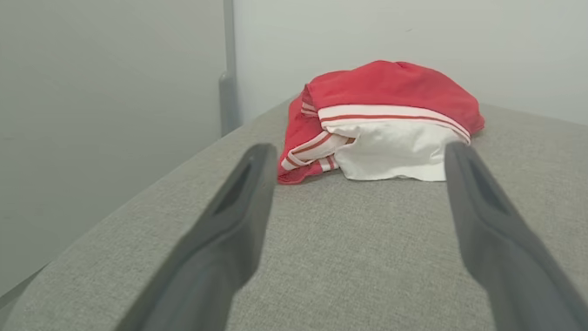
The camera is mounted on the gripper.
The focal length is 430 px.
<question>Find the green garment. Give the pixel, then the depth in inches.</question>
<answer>I'd need a view that shows the green garment, and this one doesn't.</answer>
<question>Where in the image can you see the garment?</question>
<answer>(381, 118)</answer>
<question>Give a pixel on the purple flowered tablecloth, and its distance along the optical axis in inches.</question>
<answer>The camera can't see the purple flowered tablecloth from here.</answer>
